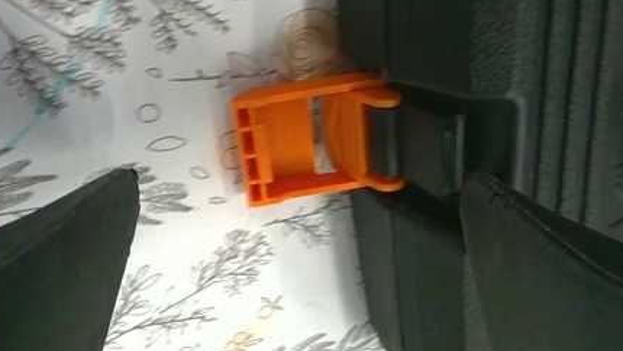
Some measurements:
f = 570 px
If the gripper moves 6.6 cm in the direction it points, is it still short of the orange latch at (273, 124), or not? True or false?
false
